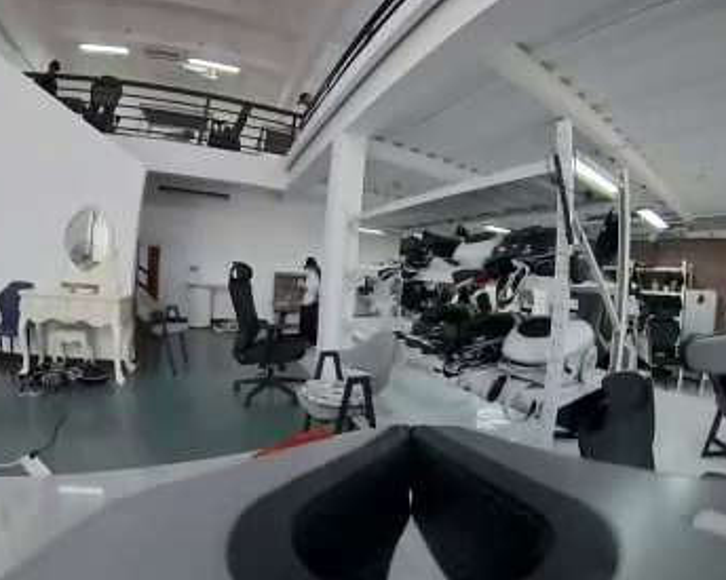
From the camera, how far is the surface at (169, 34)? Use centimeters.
562.4 centimeters
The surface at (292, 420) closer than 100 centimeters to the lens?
no
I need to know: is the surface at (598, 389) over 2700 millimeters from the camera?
no
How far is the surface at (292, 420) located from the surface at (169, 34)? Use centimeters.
853.9 centimeters
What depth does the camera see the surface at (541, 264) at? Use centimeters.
112.3 centimeters
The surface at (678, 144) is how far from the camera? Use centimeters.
202.8 centimeters
